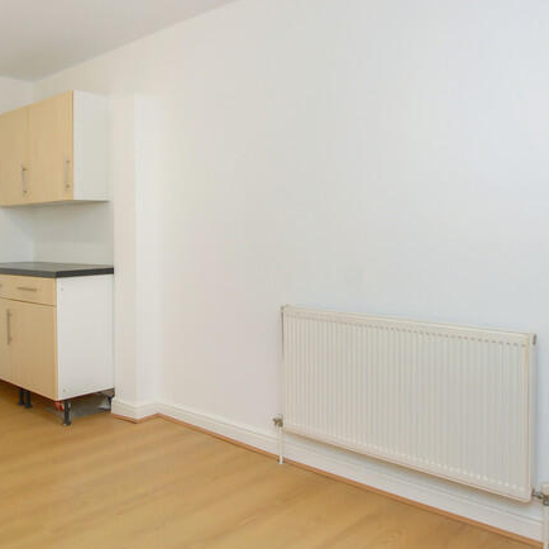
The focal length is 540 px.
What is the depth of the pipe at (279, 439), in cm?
270.4
